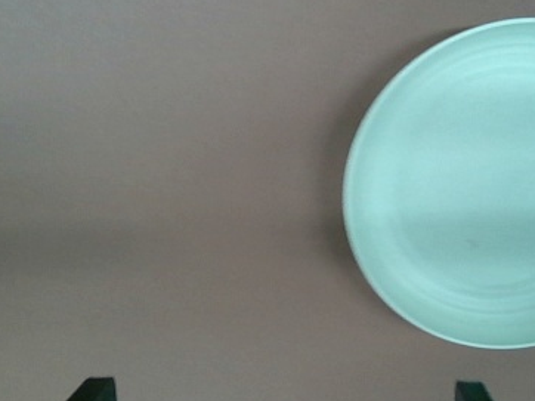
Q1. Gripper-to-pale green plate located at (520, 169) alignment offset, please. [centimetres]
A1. 14.3 centimeters right, then 4.5 centimeters up

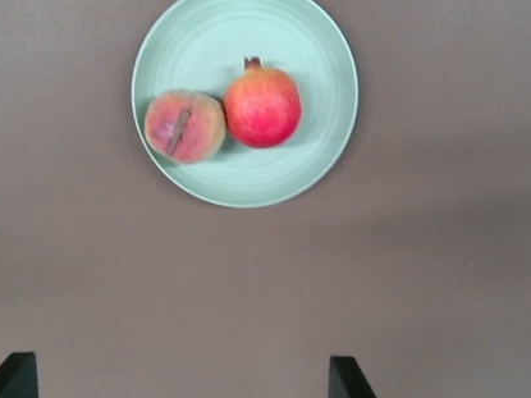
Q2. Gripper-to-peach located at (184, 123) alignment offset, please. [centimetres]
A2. 1.8 centimeters left, then 8.3 centimeters up

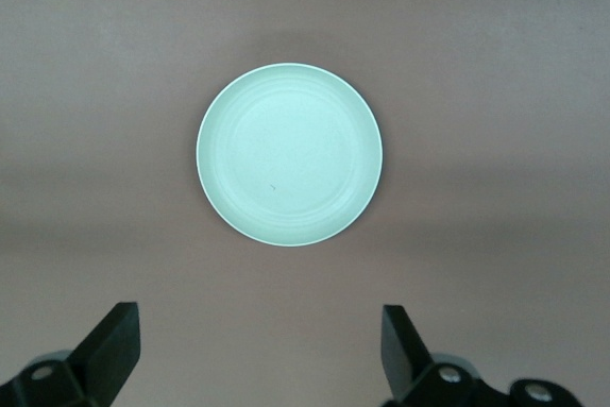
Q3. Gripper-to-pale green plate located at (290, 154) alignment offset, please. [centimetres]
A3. 1.3 centimeters right, then 3.0 centimeters up

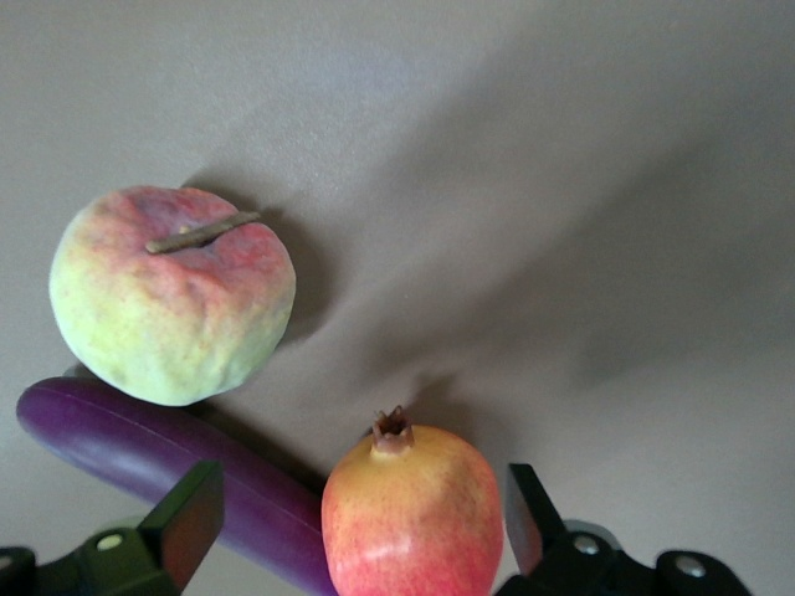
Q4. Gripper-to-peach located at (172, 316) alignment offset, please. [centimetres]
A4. 5.6 centimeters left, then 5.7 centimeters up

